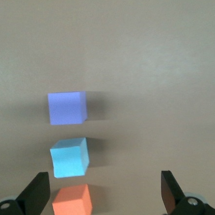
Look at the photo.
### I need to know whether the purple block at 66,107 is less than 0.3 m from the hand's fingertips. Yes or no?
yes

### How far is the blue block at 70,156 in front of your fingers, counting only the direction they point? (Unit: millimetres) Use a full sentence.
Moving straight along its axis, the tool tip reaches the level of the blue block at 70,156 after 196 mm.

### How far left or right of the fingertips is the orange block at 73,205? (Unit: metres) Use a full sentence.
The side-to-side move that centers the gripper on the orange block at 73,205 is 0.077 m to the left.

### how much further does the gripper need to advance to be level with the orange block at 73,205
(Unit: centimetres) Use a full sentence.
To be level with the orange block at 73,205, the gripper must still advance 19.8 cm.

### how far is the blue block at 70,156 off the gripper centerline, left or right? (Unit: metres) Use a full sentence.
Centering the tool tip on the blue block at 70,156 calls for a sideways translation of 0.079 m to the left.

